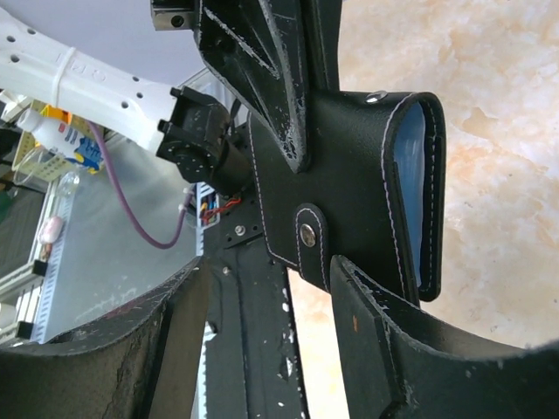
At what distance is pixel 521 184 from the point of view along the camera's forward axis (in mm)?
336

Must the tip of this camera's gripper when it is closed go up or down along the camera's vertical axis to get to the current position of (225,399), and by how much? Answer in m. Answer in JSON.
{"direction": "down", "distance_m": 0.180}

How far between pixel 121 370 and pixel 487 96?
1.418ft

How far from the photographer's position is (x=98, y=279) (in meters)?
0.618

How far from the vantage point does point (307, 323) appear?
39.1 cm

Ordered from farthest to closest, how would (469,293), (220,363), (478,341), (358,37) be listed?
(358,37) → (220,363) → (469,293) → (478,341)

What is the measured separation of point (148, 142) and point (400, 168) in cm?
35.5

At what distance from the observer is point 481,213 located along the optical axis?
1.128ft

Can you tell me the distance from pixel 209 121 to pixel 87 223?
1.385ft

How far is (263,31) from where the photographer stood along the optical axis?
0.147m

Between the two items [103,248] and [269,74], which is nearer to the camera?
[269,74]

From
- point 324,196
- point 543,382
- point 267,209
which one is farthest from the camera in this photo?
point 267,209

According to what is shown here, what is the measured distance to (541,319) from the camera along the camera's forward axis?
287 millimetres

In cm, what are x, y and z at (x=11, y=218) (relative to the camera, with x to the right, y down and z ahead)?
(-219.6, 7.5, 307.2)

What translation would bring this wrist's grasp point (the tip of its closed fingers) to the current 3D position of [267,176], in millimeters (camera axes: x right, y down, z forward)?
(-2, -37, 26)

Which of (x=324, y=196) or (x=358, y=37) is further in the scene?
(x=358, y=37)

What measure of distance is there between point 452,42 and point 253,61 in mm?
381

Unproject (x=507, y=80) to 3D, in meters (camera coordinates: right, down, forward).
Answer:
(0.235, -0.133, 0.385)

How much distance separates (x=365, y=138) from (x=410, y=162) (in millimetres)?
15

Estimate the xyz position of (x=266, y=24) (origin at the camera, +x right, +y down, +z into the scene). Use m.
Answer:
(-0.005, -0.070, 0.143)

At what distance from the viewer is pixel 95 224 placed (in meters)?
0.695

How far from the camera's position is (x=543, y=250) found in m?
0.305

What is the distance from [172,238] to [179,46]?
0.358 meters

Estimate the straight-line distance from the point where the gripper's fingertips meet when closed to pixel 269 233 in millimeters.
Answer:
38

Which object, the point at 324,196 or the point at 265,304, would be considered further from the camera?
the point at 265,304

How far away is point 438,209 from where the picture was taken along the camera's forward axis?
11.6 centimetres

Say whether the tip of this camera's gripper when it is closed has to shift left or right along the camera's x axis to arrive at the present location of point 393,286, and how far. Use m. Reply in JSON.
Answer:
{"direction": "right", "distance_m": 0.040}
